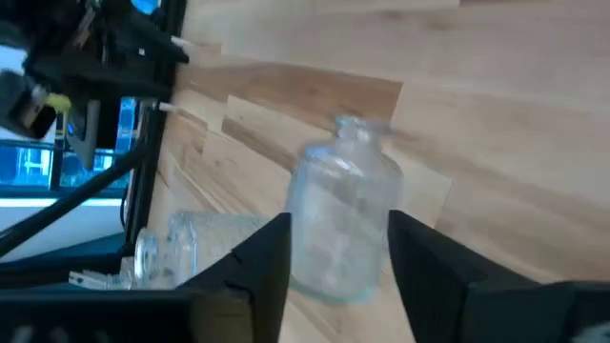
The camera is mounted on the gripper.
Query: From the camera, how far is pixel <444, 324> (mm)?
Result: about 68 mm
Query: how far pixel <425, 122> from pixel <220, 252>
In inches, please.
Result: about 6.9 in
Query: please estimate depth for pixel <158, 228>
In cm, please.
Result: about 52.6 cm
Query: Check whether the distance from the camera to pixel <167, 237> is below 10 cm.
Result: no
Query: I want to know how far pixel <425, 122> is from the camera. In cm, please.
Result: about 17.7 cm
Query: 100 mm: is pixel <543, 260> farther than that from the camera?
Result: yes
